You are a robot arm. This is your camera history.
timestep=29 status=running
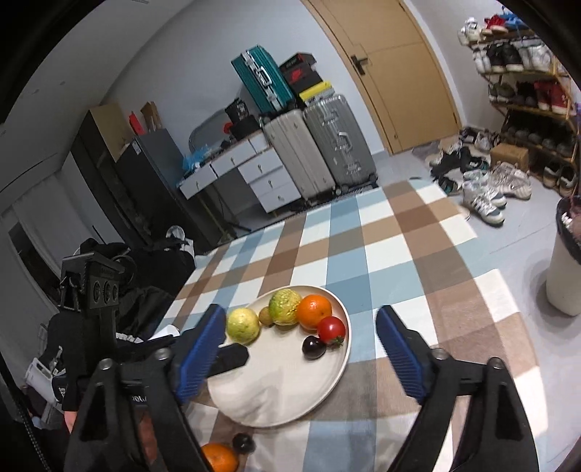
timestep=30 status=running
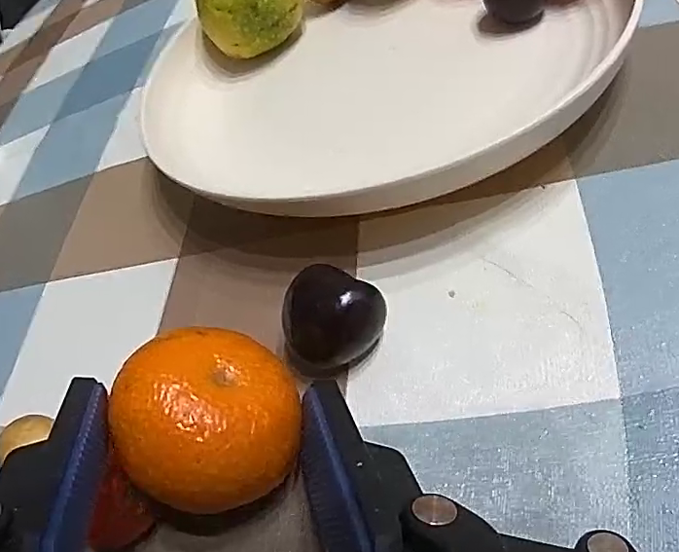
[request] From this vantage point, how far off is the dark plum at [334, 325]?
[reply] 0.5 ft.
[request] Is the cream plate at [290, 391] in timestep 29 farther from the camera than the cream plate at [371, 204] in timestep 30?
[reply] Yes.
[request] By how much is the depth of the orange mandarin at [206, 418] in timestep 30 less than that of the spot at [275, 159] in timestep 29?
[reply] 5.1 ft.
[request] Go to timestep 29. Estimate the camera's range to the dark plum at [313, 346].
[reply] 0.7 ft.
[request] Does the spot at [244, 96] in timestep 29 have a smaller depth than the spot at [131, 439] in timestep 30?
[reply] No.
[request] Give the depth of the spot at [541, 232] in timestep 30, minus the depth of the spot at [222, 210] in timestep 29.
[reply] -7.3 ft.
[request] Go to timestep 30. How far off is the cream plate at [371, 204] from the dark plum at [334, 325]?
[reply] 0.1 ft.
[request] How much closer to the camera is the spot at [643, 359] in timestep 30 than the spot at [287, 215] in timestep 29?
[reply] 5.9 ft.
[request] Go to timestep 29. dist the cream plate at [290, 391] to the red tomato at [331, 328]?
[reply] 0.3 ft.
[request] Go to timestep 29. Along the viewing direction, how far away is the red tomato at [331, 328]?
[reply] 0.7 ft.
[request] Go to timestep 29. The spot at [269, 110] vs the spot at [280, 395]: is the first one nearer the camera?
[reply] No.
